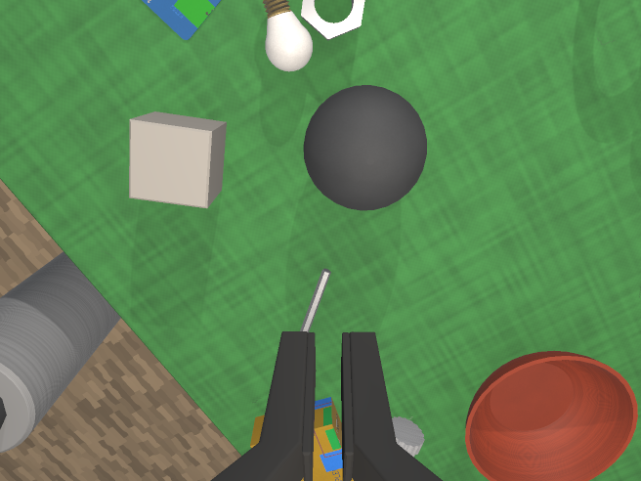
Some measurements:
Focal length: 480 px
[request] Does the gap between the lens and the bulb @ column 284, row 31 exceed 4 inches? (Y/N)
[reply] Y
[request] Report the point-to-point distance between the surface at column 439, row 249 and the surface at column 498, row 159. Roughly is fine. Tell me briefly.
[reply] Straight line: 3 inches.
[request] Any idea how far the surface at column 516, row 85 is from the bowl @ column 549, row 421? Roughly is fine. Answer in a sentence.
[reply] That's roughly 10 inches.
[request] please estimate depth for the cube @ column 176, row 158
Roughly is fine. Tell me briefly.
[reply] 10 inches, roughly.
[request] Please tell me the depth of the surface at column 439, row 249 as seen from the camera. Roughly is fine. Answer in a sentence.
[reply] The depth is 12 inches.
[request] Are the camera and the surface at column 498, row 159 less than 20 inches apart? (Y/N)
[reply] Y
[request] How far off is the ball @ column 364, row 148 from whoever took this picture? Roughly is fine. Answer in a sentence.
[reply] It's about 9 inches away.
